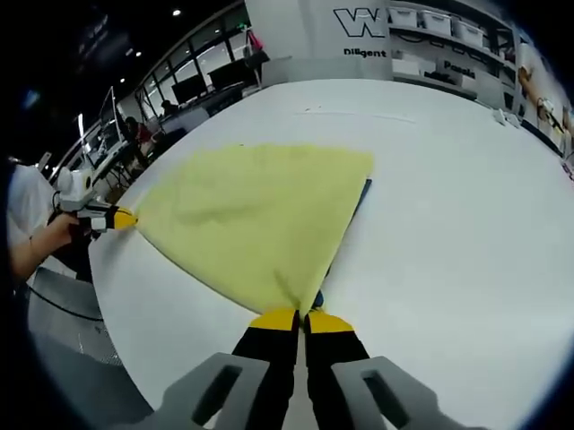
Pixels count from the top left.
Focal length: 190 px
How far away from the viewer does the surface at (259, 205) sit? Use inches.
7.5 inches
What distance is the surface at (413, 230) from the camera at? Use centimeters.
14.8 centimeters
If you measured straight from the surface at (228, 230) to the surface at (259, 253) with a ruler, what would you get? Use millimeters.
48 millimeters
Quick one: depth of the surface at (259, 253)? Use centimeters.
15.5 centimeters
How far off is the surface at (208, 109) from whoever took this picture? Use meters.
1.654 meters
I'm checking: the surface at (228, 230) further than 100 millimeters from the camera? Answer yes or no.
yes
